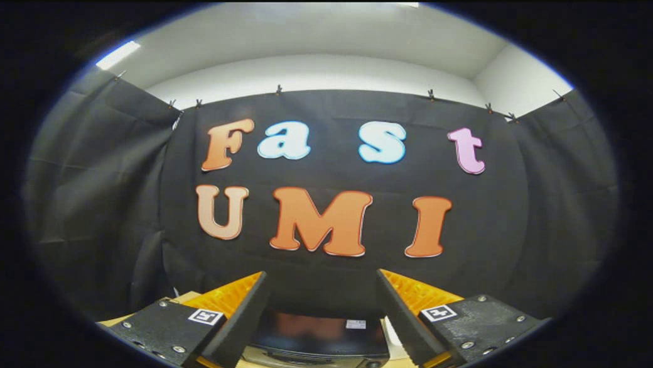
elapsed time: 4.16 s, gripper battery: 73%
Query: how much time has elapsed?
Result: 4.16 s
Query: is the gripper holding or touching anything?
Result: no, nothing
Query: Between the spot at (316, 343) and the point at (178, 287), what's the distance?
Result: Straight-line distance, the spot at (316, 343) to the point at (178, 287): 98.0 cm.
Query: Work out how far the spot at (316, 343) is from the camera's viewpoint.
Result: The distance from the camera to the spot at (316, 343) is 46.5 cm.
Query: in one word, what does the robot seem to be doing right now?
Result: idling
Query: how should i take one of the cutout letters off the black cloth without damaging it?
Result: hold it by its edges and peel it away slowly so it doesn't bend or tear.
